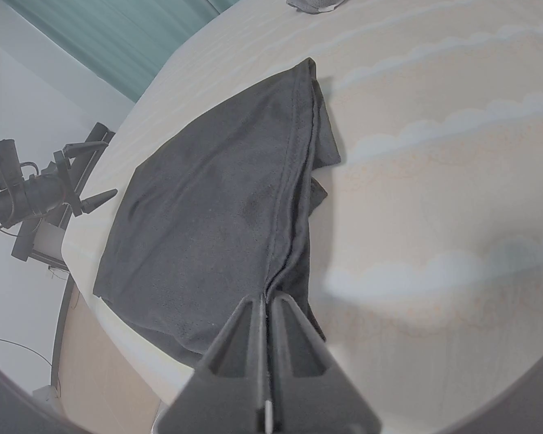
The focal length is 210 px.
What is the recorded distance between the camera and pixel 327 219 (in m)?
0.116

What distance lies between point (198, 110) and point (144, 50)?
209.8 cm

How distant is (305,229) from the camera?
11.4 cm

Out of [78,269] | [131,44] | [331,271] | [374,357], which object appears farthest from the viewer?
[131,44]

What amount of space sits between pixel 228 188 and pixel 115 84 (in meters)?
2.855

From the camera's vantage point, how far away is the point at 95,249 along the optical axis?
33.5 cm

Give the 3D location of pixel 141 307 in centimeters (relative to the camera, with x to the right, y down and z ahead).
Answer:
(-11.4, 8.4, 16.5)

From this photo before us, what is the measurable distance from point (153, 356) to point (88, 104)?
2727 millimetres

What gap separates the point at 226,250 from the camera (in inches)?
5.39

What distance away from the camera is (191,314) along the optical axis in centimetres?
13.3

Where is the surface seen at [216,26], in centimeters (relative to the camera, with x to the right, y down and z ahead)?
(-22.5, -78.5, 64.8)

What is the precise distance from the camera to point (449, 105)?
0.093 meters

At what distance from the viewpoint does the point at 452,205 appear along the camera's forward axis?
0.082 metres

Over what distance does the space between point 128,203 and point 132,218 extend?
0.150ft

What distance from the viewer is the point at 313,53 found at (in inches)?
7.19

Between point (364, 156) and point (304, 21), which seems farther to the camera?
point (304, 21)

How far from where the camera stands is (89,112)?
164.3cm

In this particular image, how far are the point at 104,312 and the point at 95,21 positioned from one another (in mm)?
2458

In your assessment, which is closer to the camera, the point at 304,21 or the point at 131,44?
the point at 304,21

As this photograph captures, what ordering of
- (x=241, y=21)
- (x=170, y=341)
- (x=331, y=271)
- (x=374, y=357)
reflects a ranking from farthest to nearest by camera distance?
1. (x=241, y=21)
2. (x=170, y=341)
3. (x=331, y=271)
4. (x=374, y=357)

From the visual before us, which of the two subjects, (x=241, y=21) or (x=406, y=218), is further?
(x=241, y=21)

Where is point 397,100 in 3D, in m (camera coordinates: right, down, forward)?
(0.085, -0.074, 0.114)

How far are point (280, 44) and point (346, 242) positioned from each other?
0.280 m
